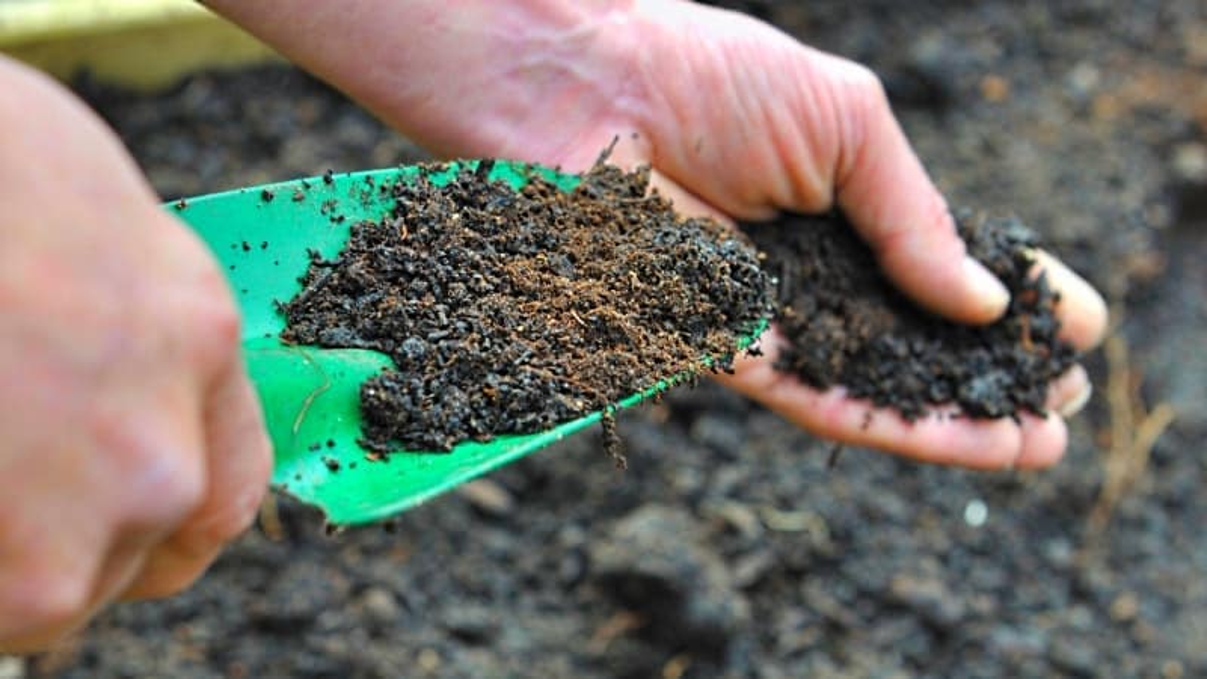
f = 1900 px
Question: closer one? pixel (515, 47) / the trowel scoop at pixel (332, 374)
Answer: the trowel scoop at pixel (332, 374)

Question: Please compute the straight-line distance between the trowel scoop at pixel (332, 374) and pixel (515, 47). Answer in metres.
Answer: ~0.154 metres

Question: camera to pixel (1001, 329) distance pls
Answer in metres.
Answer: ~0.581 metres

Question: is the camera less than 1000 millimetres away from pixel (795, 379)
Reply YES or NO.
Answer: YES

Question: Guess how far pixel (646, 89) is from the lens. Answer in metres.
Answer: ~0.561 metres

